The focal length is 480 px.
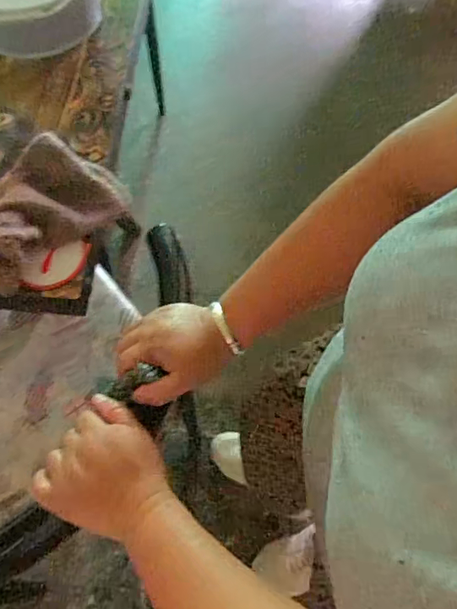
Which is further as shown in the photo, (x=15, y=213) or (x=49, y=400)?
(x=49, y=400)

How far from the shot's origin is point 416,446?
7.96 inches

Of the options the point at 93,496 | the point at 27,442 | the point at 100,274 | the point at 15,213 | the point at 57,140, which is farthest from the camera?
the point at 100,274

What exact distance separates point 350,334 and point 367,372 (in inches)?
1.16

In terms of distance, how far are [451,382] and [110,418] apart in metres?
0.28

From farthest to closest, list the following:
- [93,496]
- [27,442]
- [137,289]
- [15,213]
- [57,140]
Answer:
1. [137,289]
2. [27,442]
3. [57,140]
4. [15,213]
5. [93,496]

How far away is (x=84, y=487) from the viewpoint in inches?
14.37

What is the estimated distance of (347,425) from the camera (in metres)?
0.25

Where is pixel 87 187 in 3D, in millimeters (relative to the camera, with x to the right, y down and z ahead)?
(-166, -138, 543)

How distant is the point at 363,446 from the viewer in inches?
8.95

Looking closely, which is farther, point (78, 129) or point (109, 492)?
point (78, 129)

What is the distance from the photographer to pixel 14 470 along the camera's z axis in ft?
2.25

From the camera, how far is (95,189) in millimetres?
548

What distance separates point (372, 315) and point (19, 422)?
0.64 metres

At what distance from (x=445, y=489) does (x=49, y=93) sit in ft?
2.19

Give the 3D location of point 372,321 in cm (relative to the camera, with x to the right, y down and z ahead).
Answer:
(6.9, 0.7, 24.6)

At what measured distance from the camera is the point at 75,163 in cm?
54.9

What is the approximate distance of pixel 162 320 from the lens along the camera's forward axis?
1.421 feet

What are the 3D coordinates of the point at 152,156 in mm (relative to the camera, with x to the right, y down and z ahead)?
(-268, -517, 1630)

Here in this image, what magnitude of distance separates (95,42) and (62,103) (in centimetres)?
11.2

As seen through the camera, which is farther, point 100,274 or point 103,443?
point 100,274

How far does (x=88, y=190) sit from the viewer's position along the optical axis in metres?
0.54

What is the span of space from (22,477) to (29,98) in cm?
54.1
